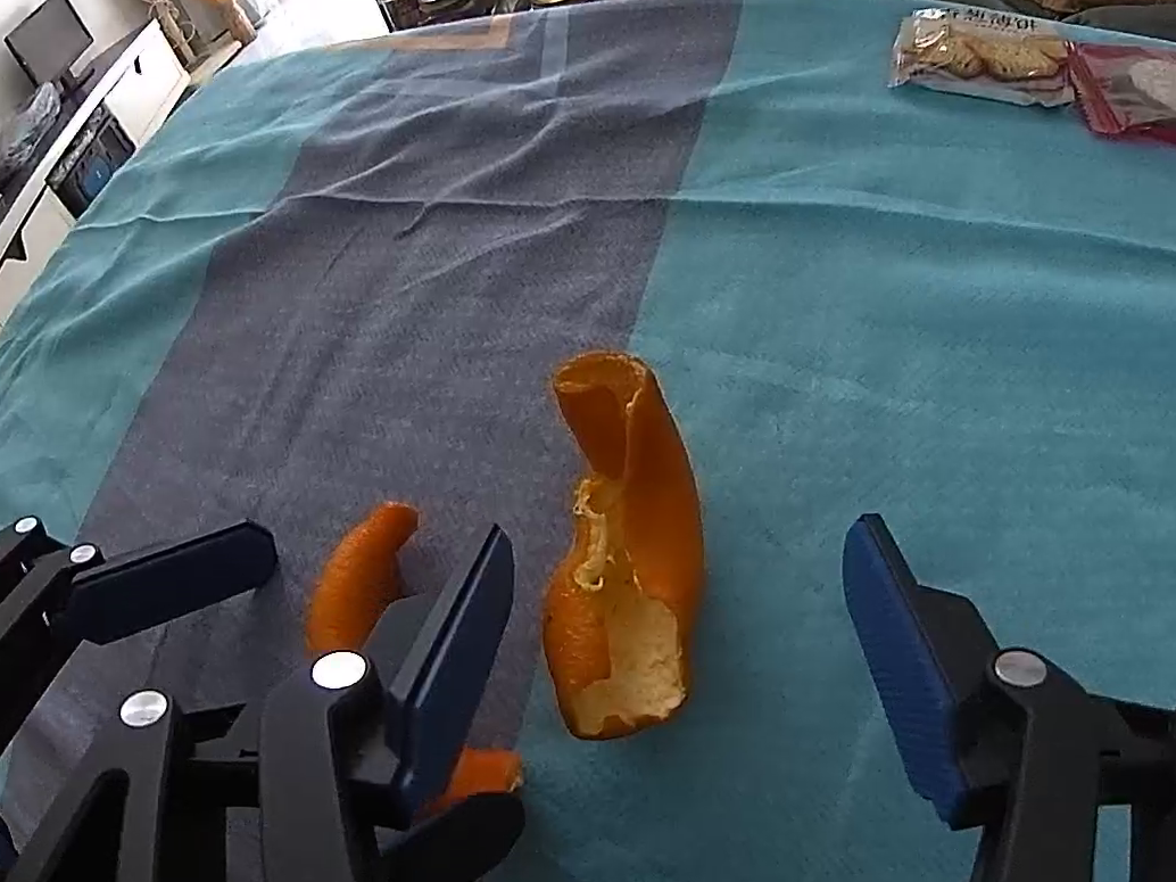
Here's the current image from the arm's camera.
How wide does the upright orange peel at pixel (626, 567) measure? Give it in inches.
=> Around 1.0 inches.
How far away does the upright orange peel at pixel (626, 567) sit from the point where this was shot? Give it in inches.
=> Around 4.7 inches.
